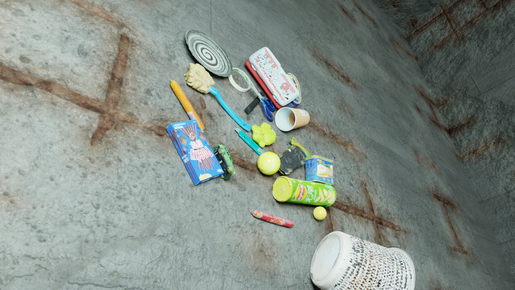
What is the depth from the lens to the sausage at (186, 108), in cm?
95.7
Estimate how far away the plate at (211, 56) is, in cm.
111.6
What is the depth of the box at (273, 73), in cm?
123.3
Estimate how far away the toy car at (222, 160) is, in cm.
93.3
